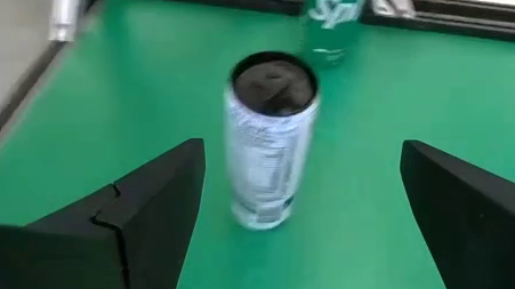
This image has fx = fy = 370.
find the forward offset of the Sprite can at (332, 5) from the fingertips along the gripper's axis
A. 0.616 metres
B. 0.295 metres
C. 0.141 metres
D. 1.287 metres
B.
